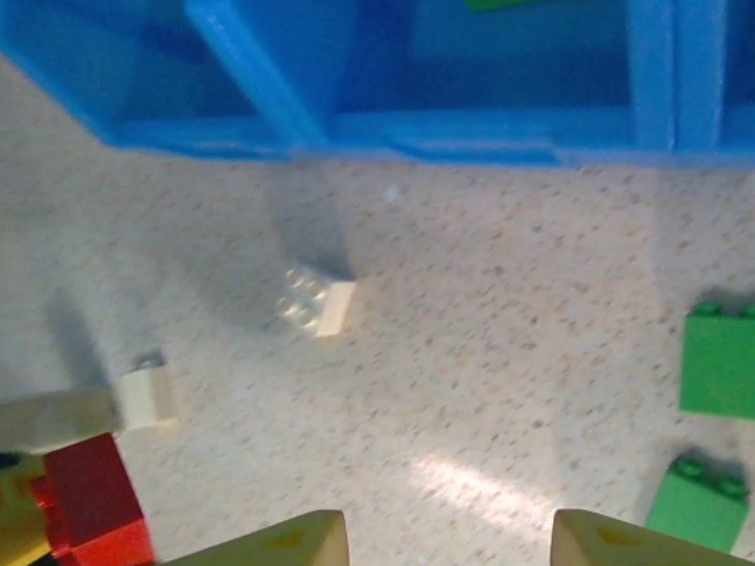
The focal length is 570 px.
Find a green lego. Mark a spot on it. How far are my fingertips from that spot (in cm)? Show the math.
Where the fingertips would meet: at (448, 537), depth ~ 9.3 cm
Green lego: at (728, 352), depth ~ 20.9 cm
Ahead = object depth - fingertip depth = 20.9 - 9.3 = 11.6 cm
Right of the fingertips ~ 10.6 cm
Down from the fingertips ~ -2.6 cm
Straight-line distance = sqrt(ahead**2 + right**2 + down**2) = sqrt(11.6**2 + 10.6**2 + (-2.6)**2) = 15.9 cm
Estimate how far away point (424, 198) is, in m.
0.285
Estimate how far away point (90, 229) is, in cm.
42.4
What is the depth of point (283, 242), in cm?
33.2
